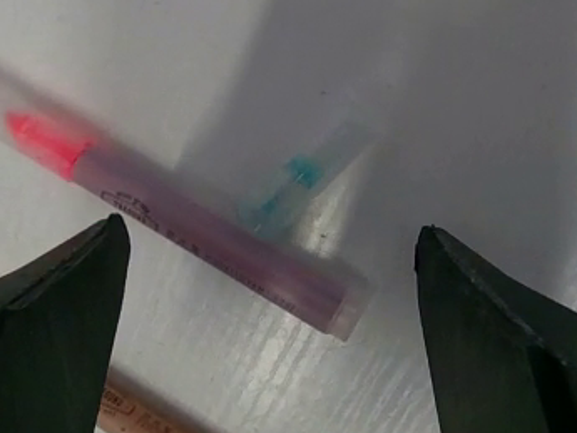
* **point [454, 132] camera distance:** 15cm.
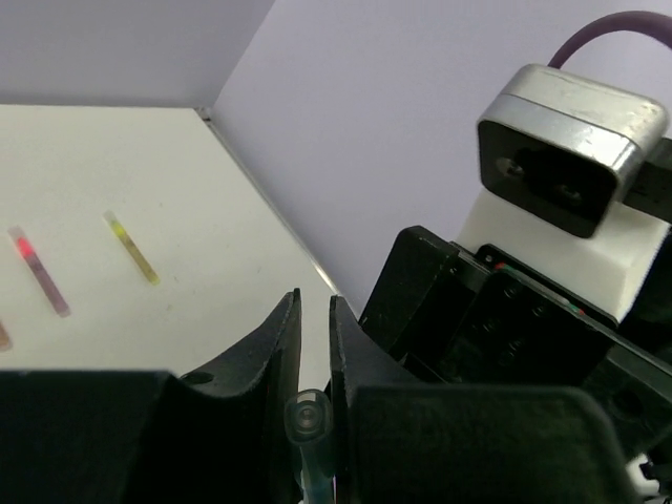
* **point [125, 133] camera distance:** 67cm.
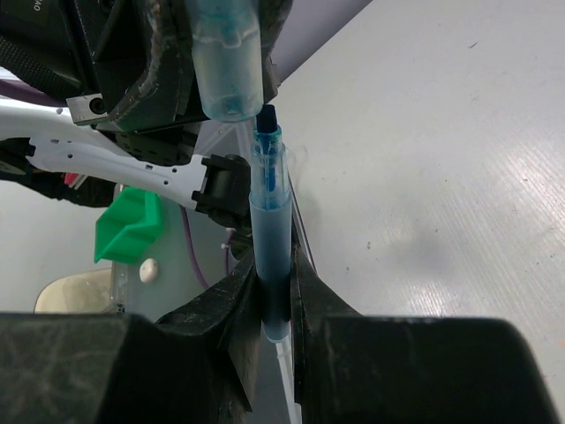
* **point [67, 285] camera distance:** 131cm.
